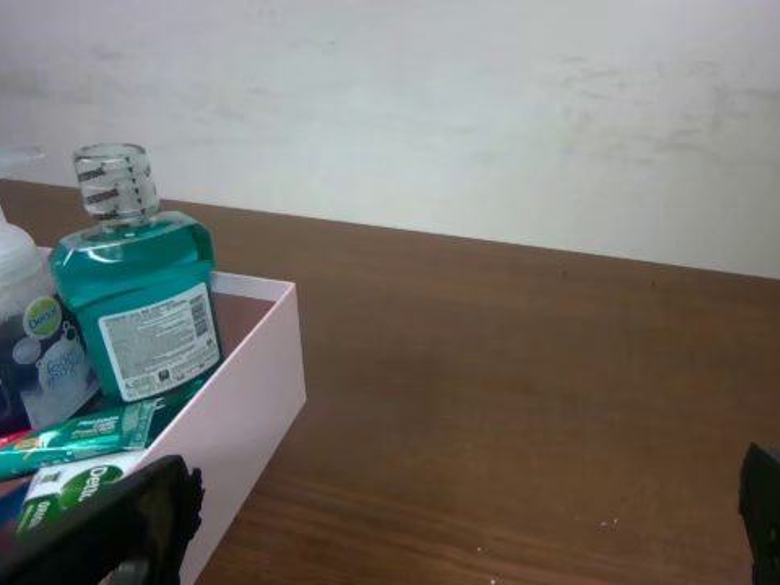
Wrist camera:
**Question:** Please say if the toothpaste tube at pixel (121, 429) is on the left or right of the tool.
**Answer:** Left.

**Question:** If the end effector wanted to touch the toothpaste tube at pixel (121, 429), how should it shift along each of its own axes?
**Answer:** Left by 17.5 cm / down by 11.2 cm / forward by 15.0 cm.

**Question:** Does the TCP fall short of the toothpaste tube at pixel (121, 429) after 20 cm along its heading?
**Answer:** No.

